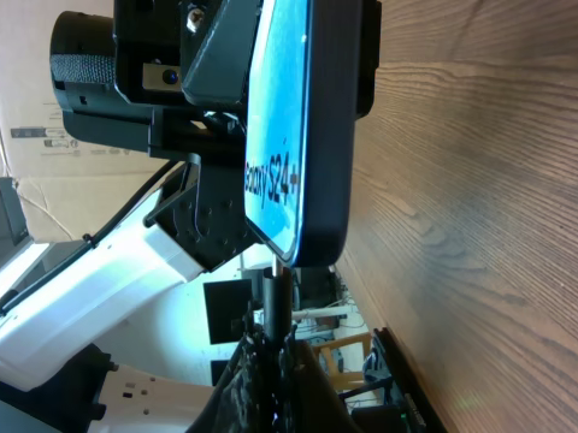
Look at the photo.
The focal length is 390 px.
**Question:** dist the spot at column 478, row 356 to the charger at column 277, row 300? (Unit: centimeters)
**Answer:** 31.9

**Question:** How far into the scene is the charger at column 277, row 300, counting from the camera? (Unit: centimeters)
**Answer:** 9.4

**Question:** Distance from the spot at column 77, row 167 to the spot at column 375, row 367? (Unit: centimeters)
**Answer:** 68.0

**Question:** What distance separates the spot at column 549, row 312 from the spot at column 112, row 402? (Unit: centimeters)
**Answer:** 36.6

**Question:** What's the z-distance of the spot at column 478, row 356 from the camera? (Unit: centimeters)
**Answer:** 34.3

